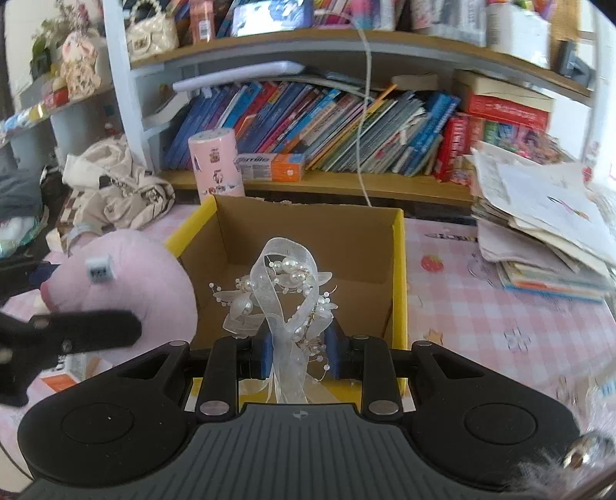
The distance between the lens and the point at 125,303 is 11.2 cm.
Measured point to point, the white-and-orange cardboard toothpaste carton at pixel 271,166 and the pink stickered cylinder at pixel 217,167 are 12.6 cm apart.
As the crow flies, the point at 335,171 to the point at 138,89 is 46.7 cm.
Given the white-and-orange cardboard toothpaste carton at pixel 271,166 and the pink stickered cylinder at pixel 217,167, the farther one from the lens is the white-and-orange cardboard toothpaste carton.
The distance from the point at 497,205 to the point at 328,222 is 21.8 cm.
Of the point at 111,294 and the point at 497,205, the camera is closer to the point at 111,294.
